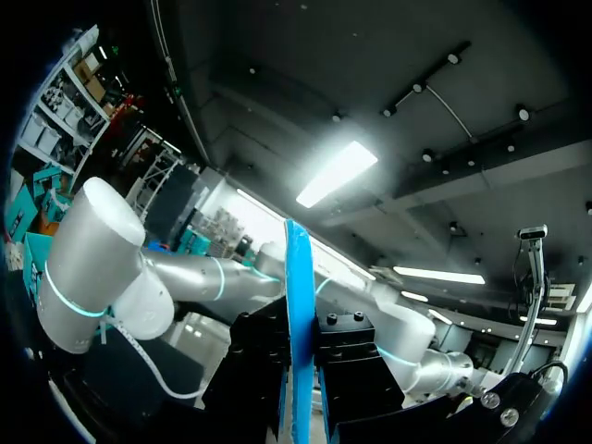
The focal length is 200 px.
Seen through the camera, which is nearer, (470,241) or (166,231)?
(166,231)

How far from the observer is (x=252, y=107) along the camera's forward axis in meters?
2.75

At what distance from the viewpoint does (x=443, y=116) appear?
1266 mm

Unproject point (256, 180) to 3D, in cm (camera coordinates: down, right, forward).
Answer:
(-122.3, -117.3, 488.2)

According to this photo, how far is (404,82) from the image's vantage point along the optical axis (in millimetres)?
1236

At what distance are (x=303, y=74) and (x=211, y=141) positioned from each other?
10.775 feet

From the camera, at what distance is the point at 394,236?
368.3cm

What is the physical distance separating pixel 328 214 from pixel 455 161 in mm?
3106

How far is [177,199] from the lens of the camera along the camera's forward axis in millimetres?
1718

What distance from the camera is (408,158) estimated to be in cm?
208.4

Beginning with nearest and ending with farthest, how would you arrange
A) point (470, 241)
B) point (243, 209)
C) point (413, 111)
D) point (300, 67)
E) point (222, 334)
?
point (222, 334)
point (413, 111)
point (300, 67)
point (470, 241)
point (243, 209)

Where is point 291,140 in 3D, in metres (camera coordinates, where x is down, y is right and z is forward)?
(-1.472, -0.170, 3.045)

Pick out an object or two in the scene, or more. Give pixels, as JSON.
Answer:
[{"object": "insole", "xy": [296, 268]}]

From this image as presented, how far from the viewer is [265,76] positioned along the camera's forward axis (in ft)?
6.75

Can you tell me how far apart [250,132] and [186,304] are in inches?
131.95

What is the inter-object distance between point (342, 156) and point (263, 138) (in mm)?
1971

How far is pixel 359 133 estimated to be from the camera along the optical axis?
2.23 metres

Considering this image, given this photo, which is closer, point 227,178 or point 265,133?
point 265,133
